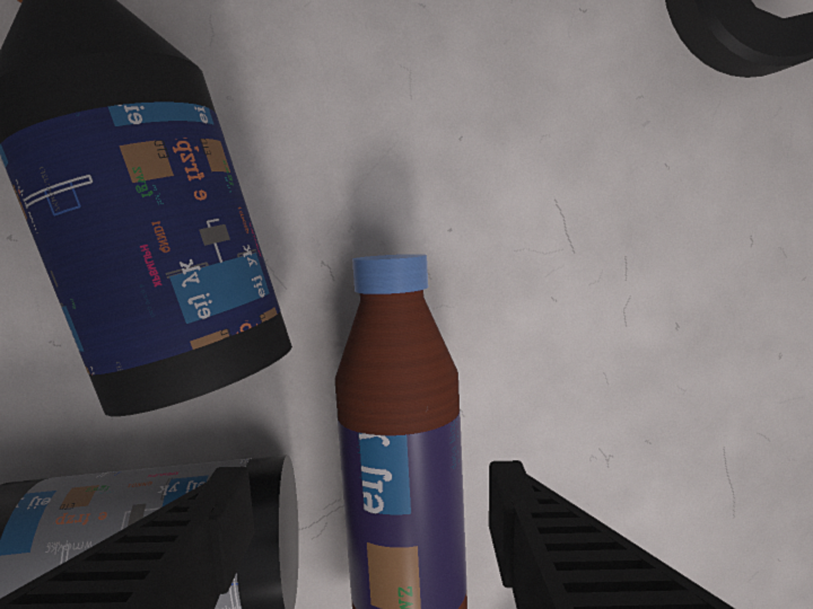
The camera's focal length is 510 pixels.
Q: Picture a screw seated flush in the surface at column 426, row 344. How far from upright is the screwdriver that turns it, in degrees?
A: 40
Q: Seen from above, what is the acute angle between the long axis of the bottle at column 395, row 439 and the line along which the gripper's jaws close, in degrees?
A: 88
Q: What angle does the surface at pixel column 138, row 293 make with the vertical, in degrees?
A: 89
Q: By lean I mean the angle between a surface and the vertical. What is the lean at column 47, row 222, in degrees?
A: 59
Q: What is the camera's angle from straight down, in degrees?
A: 11
